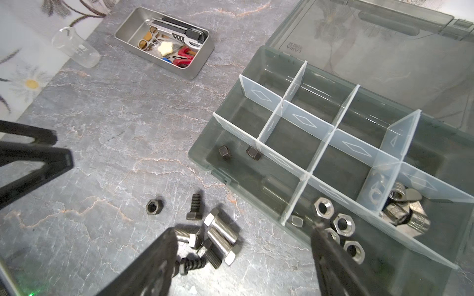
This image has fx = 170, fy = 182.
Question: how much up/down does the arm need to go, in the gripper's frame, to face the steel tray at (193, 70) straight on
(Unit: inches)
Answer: up by 2.5

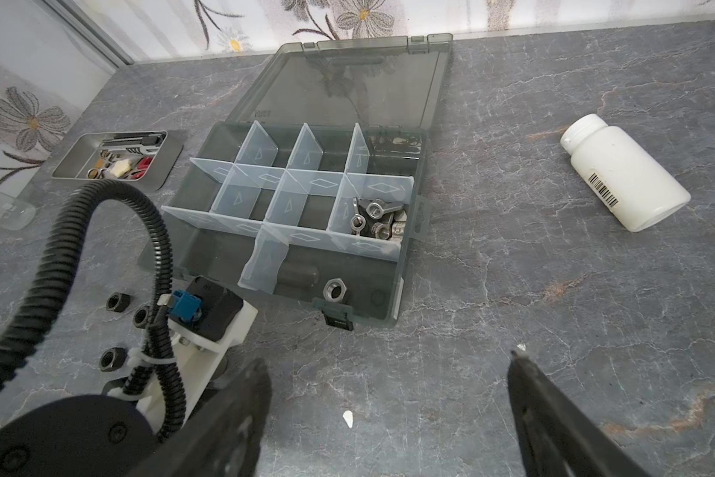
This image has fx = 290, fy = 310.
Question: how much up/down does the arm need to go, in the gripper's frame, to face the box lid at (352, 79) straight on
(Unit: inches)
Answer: up by 2.4

